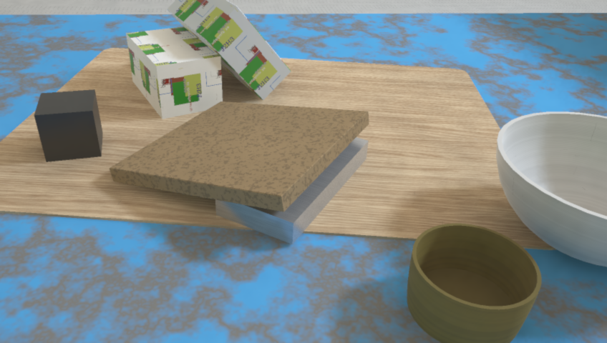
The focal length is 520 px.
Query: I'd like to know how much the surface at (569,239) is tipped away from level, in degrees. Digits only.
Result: 62
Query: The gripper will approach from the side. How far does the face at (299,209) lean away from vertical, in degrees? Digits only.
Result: 89
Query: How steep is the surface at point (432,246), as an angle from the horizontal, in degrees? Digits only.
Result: 87
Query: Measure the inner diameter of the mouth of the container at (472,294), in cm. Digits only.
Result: 6
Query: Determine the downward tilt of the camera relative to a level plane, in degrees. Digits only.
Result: 32
